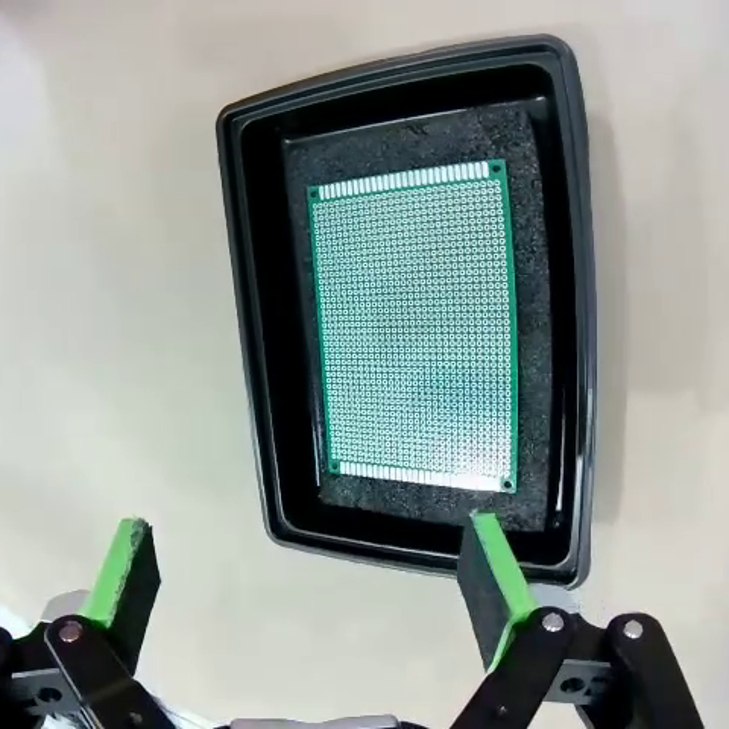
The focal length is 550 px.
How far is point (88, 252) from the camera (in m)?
0.306
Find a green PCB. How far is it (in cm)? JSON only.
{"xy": [413, 243], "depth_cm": 19.3}
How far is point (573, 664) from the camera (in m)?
0.090
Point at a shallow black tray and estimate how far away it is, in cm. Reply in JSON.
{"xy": [532, 72], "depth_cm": 14.5}
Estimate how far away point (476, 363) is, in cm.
19.0
